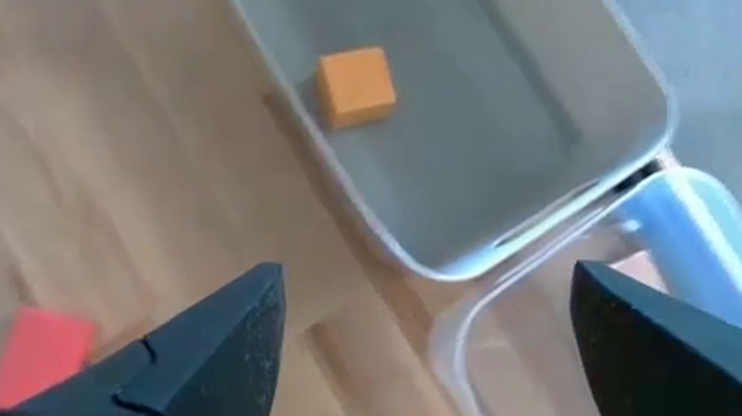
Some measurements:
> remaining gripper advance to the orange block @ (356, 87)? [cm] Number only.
19.3
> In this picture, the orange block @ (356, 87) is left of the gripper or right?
left
